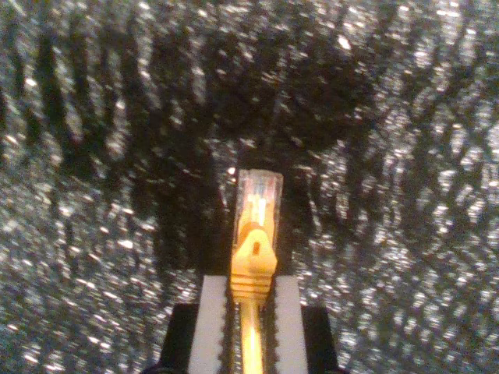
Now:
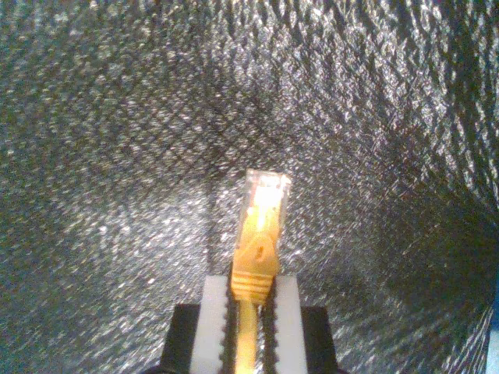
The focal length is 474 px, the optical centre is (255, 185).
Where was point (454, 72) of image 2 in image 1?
out of view
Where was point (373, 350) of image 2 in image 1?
out of view
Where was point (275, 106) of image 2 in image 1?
out of view
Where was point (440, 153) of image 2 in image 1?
out of view
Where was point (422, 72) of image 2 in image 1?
out of view
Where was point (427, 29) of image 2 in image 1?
out of view
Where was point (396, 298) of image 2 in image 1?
out of view
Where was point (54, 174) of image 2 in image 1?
out of view
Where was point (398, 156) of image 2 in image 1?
out of view
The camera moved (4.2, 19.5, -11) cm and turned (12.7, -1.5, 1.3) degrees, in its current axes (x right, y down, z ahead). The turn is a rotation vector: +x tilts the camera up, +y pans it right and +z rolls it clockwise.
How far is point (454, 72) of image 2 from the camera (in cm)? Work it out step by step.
Same point in image 1: out of view, so can't triangulate
Depth ≈ 29.2 cm
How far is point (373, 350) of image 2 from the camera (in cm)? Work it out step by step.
Same point in image 1: out of view, so can't triangulate
Depth ≈ 32.7 cm
